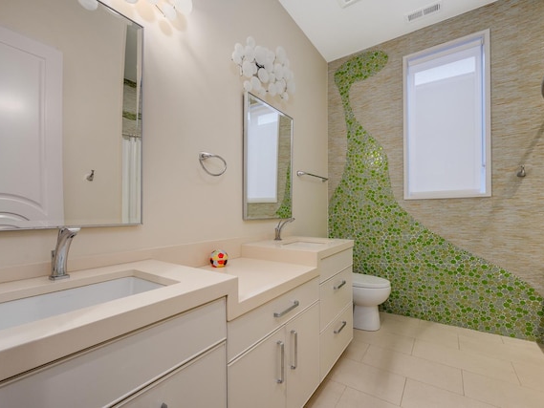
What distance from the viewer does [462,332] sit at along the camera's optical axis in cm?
224

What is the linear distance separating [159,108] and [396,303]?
259 centimetres

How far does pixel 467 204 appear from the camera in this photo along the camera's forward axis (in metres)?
2.26

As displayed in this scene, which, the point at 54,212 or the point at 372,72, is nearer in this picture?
the point at 54,212

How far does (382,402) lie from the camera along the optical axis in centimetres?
145

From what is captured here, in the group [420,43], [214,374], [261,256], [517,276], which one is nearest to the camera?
[214,374]

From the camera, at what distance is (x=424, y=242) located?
243 cm

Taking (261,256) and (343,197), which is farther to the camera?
(343,197)

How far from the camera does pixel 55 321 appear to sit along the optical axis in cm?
51

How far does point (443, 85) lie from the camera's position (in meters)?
2.42

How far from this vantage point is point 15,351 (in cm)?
42

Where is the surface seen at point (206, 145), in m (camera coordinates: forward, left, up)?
(1.45, 0.37, 0.32)

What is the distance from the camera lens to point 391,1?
2.12 m

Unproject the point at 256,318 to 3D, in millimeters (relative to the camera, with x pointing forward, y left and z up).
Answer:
(976, 58, -426)

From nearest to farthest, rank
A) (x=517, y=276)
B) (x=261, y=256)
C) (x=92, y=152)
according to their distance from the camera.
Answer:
(x=92, y=152), (x=261, y=256), (x=517, y=276)

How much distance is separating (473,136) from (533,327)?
155cm

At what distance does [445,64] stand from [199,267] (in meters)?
2.72

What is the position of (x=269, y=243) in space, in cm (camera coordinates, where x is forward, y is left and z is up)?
(178, 2, -27)

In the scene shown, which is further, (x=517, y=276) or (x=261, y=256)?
(x=517, y=276)

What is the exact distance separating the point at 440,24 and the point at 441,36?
0.11 meters

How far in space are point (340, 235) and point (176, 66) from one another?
7.26 feet

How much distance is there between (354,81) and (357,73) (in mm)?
86

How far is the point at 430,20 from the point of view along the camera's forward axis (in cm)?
236
